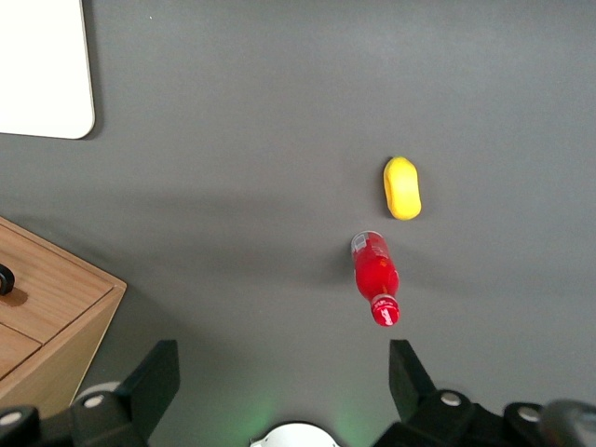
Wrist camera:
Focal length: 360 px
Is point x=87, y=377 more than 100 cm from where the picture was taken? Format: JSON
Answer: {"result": false}
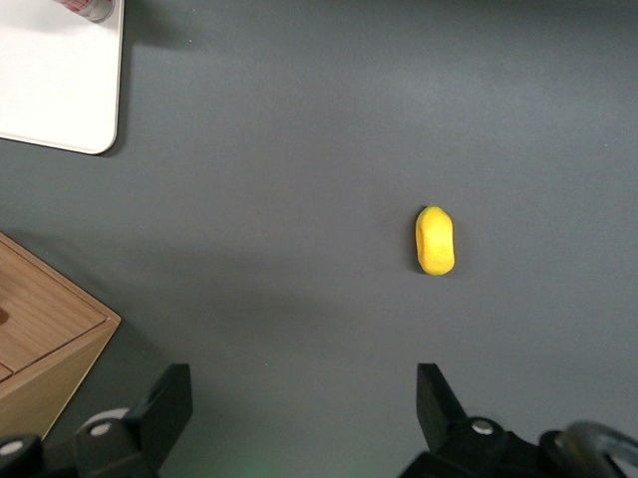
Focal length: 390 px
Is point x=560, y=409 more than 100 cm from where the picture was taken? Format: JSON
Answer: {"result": false}
